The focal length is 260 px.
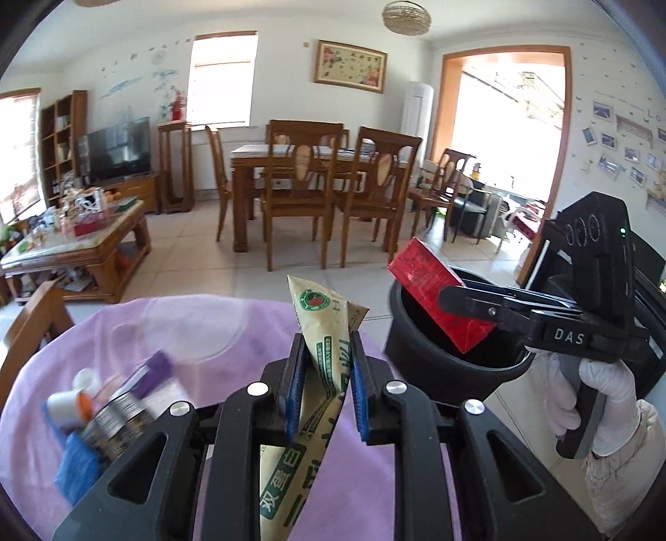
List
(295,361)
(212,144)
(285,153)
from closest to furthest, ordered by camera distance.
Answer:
(295,361)
(285,153)
(212,144)

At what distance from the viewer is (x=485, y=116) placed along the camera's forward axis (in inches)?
115.17

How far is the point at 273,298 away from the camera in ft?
4.897

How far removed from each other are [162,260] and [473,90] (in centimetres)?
462.5

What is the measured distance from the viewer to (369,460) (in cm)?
18.0

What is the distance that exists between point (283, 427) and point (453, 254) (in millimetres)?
2611

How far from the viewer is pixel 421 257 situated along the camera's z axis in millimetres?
175

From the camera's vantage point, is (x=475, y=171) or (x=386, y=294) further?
(x=475, y=171)

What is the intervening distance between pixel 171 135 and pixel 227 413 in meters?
3.356

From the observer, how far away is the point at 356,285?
170.4 centimetres

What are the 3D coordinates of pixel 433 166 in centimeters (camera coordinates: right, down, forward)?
(129.6, -136.5, 272.1)

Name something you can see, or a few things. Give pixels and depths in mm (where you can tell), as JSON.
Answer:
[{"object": "red carton", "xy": [433, 291], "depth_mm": 172}, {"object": "cluttered coffee table", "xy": [79, 246]}, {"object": "purple-and-silver wrapper", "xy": [150, 373], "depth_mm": 207}, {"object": "small white bottle", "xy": [67, 406]}, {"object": "black trash bin", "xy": [421, 350], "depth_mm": 306}, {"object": "purple-covered table", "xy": [187, 333], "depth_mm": 277}]

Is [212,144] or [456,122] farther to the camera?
[456,122]

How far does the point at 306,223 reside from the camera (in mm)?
2498

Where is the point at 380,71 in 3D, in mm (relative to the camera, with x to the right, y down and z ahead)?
(713, -2775, 2571)

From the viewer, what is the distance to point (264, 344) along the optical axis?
0.280m

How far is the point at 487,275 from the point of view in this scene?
81.00 inches

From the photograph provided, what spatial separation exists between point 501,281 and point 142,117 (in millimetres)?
4261
